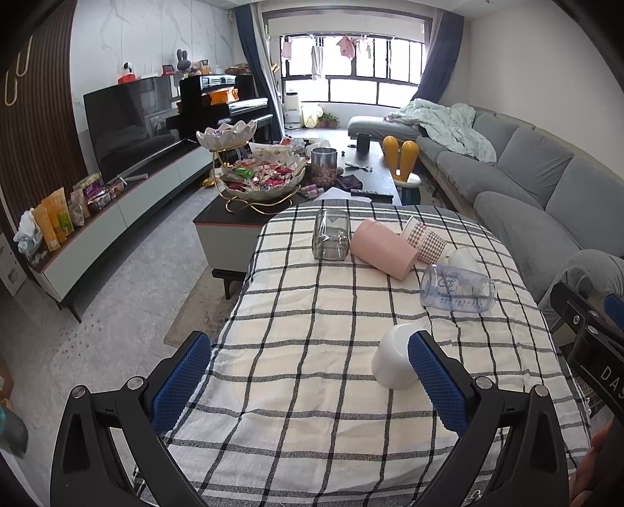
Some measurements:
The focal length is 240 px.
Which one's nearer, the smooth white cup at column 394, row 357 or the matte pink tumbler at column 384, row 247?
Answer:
smooth white cup
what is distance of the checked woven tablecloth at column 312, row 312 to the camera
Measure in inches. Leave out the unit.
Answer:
13.8
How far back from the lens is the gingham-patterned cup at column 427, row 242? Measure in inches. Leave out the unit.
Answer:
15.5
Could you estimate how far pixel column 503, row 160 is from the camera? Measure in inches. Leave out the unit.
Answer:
52.3
